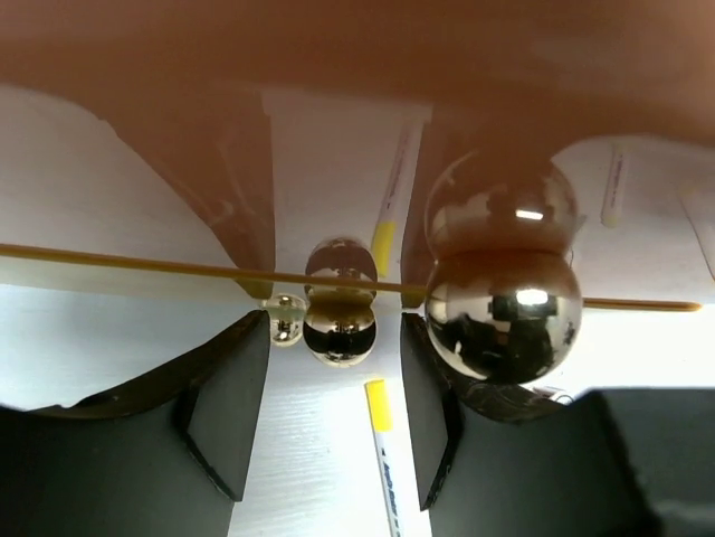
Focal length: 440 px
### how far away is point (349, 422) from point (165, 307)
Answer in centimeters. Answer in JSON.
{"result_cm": 13.0}

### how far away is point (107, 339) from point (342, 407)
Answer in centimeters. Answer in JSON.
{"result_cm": 14.0}

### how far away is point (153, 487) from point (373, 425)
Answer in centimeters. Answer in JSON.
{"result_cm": 22.5}

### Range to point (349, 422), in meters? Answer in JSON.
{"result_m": 0.273}

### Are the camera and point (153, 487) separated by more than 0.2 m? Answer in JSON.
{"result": false}

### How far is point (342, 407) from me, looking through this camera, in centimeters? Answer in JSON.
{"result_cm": 27.3}

